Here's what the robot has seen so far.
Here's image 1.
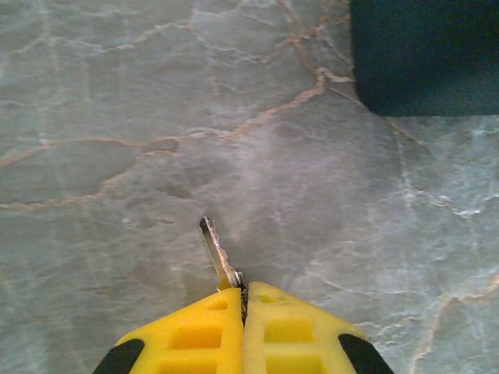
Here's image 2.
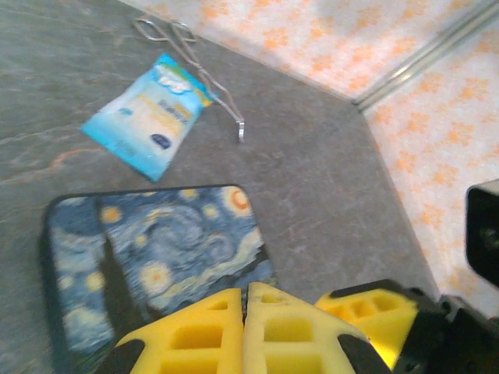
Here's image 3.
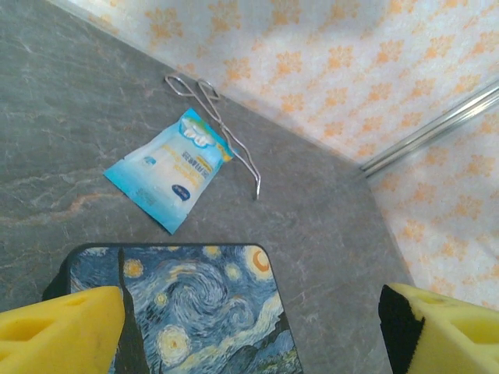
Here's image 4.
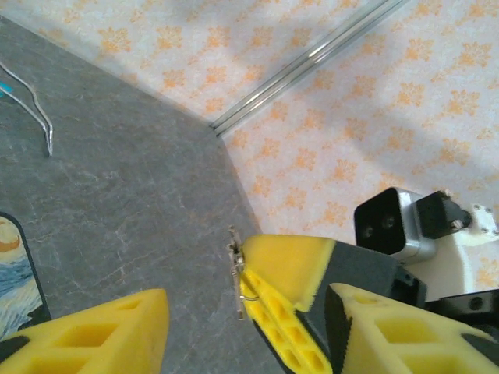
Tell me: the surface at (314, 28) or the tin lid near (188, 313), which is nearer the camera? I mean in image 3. tin lid near (188, 313)
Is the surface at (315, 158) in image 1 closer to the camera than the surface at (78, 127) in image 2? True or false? True
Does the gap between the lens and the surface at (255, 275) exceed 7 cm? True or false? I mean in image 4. True
